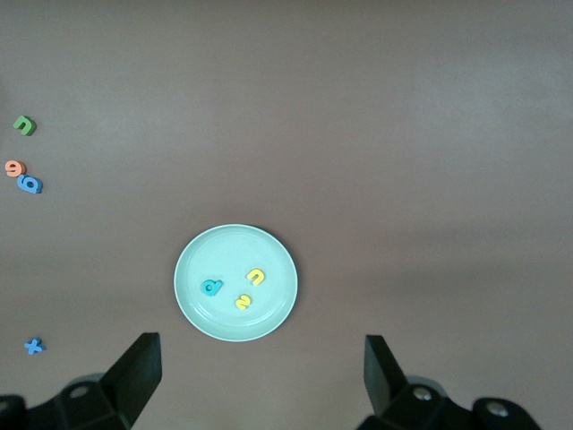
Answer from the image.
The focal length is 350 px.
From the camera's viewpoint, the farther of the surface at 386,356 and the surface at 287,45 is the surface at 287,45.
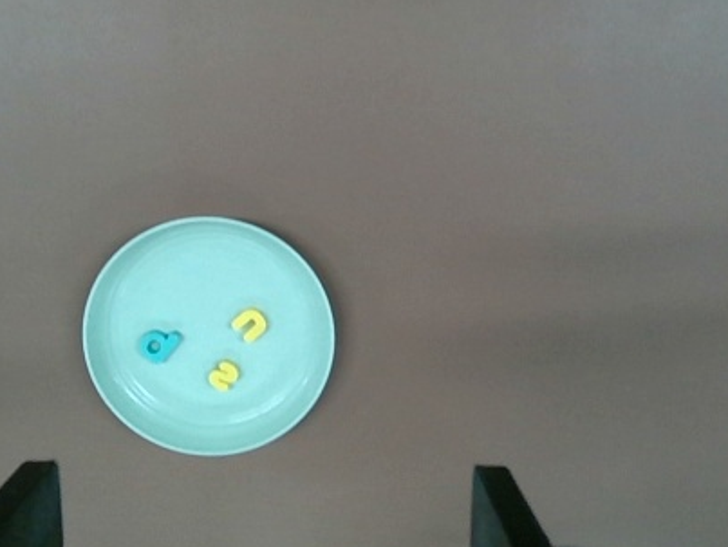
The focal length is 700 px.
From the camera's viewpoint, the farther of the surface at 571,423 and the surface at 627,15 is the surface at 571,423.
